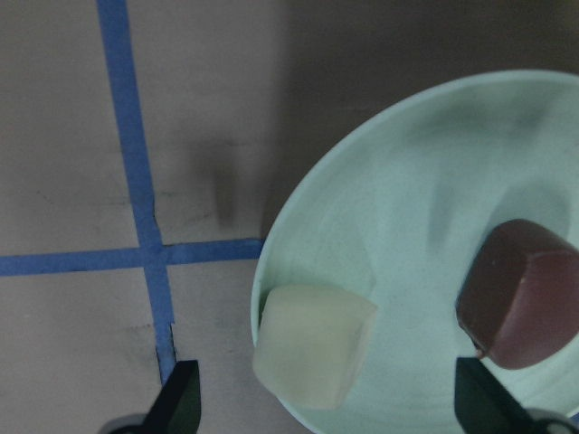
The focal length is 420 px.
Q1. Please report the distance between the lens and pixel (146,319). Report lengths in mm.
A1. Roughly 202 mm.

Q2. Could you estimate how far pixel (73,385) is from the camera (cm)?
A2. 21.4 cm from the camera.

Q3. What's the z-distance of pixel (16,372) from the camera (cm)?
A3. 20.8 cm, roughly.

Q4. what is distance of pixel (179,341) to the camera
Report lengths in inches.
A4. It's about 8.2 in away.

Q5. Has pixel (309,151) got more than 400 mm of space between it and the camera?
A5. nope

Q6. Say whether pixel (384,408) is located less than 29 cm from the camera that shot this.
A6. yep

